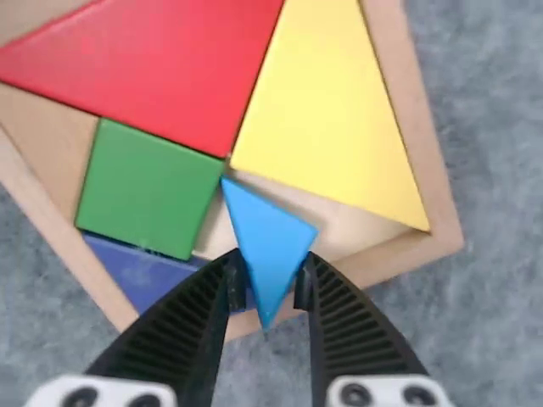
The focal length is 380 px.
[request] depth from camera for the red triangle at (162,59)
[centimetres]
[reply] 10.4
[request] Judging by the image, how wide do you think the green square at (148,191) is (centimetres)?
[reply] 3.6
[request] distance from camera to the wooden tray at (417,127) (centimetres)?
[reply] 11.8
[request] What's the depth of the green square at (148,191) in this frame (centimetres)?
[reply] 11.7
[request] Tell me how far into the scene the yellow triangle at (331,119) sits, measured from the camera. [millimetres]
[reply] 114
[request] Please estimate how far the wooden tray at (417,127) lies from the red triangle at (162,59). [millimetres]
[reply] 77
